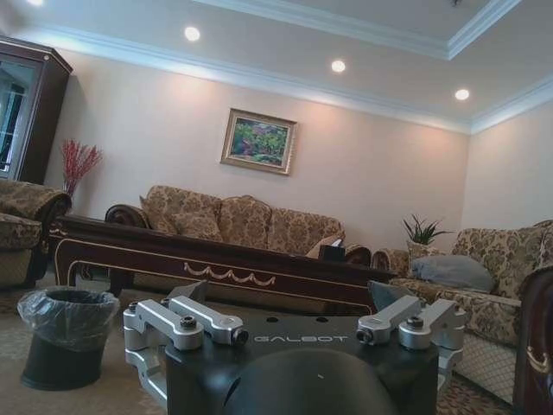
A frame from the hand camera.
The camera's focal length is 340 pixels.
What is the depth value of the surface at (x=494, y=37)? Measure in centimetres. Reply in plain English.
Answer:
The distance from the camera to the surface at (x=494, y=37) is 277.0 cm.
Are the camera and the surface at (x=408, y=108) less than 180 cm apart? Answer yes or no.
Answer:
no
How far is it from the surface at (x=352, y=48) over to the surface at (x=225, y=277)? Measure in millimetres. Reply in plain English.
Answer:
Measured point to point, the surface at (x=352, y=48) and the surface at (x=225, y=277) are 2644 mm apart.
